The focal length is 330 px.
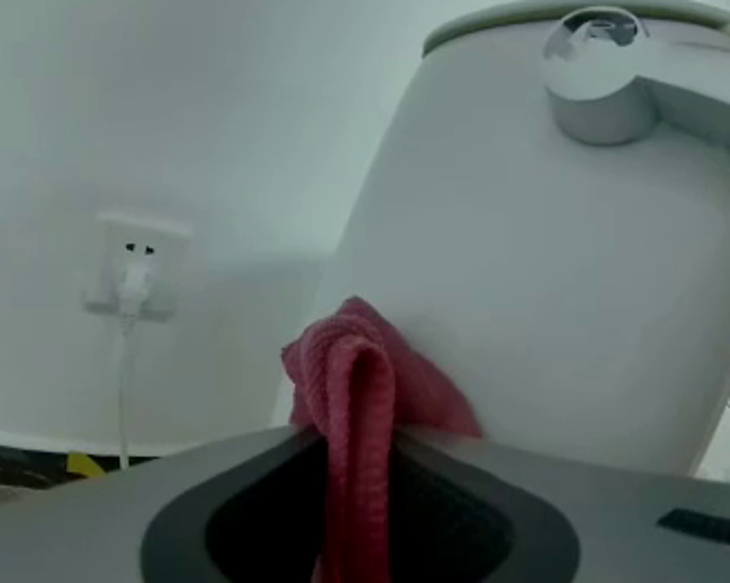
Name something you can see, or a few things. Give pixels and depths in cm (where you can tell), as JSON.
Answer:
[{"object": "cloth", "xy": [356, 366], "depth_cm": 9.2}, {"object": "wall socket", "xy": [132, 271], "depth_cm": 25.9}, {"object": "lever", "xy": [615, 87]}, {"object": "tank wall", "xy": [573, 309]}]

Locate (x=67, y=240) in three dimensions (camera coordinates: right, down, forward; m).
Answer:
(-0.252, -0.038, 0.223)

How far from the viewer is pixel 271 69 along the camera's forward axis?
246mm

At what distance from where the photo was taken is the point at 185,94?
222 mm

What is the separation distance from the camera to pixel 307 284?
363mm

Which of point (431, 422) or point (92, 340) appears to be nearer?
point (431, 422)

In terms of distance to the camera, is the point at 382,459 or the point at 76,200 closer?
the point at 382,459

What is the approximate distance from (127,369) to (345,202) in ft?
0.943

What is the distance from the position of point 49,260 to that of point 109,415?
0.187m

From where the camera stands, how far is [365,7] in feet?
0.831

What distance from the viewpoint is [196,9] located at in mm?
193

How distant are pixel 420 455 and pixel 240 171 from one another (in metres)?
0.273

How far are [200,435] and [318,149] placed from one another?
36.6cm

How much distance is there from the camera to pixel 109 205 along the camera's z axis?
231mm

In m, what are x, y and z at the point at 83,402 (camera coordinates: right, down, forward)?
(-0.297, 0.126, 0.286)

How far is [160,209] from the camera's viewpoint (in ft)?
0.837

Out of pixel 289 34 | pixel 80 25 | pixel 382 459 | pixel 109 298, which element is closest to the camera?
pixel 382 459

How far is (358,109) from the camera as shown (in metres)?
0.301
